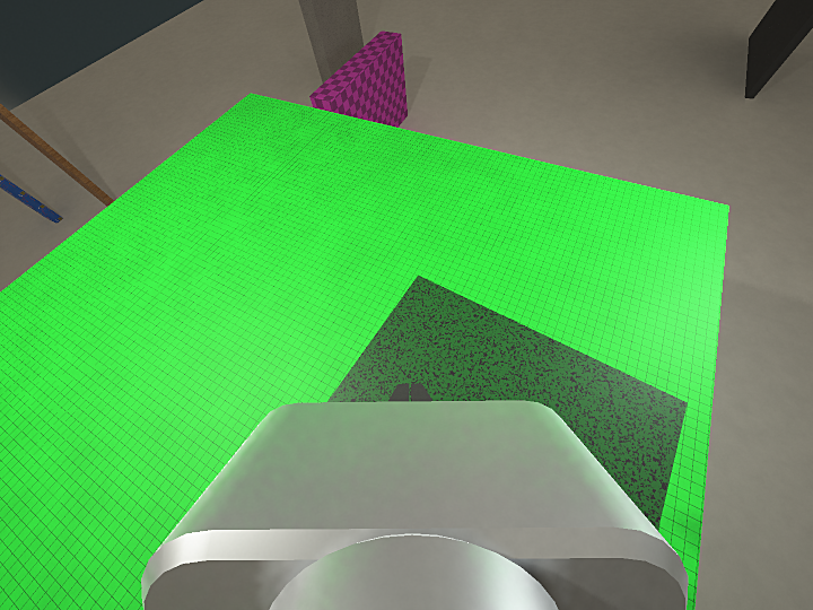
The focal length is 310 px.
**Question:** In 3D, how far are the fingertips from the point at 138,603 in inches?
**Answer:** 16.9

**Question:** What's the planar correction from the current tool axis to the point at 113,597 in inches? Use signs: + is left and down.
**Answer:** (12.5, 11.7)

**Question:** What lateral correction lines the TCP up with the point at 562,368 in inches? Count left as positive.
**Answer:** -8.0

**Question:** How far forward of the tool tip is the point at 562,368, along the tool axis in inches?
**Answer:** 9.2

